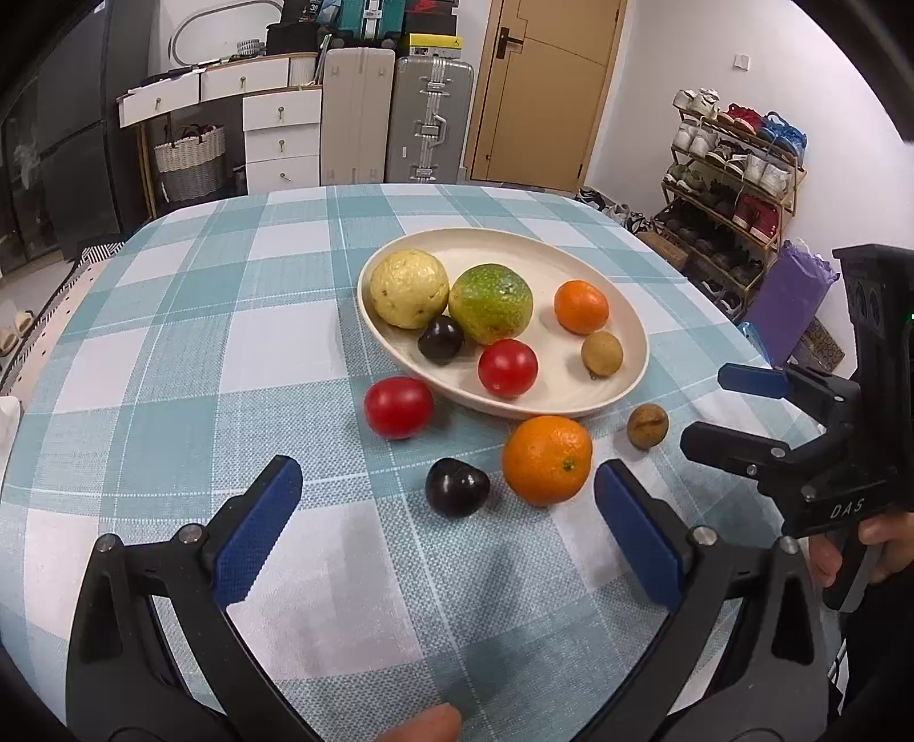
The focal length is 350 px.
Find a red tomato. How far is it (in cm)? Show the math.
Pixel: (507, 369)
Endpoints: (482, 352), (532, 385)
Size in the image = sqrt((532 - 482)^2 + (385 - 352)^2) = 60 px
Real size: about 3.1 cm
Depth = focal length * real size / size in the image = 350 * 3.1 / 60 = 18.1 cm
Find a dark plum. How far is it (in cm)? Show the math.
Pixel: (440, 340)
Endpoints: (429, 359), (456, 321)
Size in the image = sqrt((456 - 429)^2 + (359 - 321)^2) = 47 px
Real size: about 2.6 cm
Depth = focal length * real size / size in the image = 350 * 2.6 / 47 = 19.4 cm
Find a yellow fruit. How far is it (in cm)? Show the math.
Pixel: (409, 289)
Endpoints: (409, 248), (409, 330)
Size in the image = 330 - 248 = 82 px
Real size: about 4.7 cm
Depth = focal length * real size / size in the image = 350 * 4.7 / 82 = 20.1 cm
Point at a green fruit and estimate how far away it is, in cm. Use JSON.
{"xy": [492, 304], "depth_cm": 18.3}
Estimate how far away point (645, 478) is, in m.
0.165
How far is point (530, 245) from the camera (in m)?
0.292
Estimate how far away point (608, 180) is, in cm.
200.2
